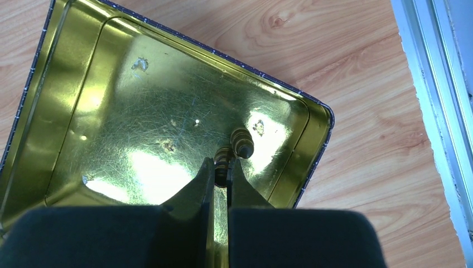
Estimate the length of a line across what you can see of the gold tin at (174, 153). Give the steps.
True size: about 17.6 cm
Edge pixels: (20, 106), (300, 193)
Size in pixels = sqrt((300 - 20)^2 + (193 - 106)^2) = 293 px
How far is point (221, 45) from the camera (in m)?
0.181
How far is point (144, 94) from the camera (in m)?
0.182
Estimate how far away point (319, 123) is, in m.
0.167
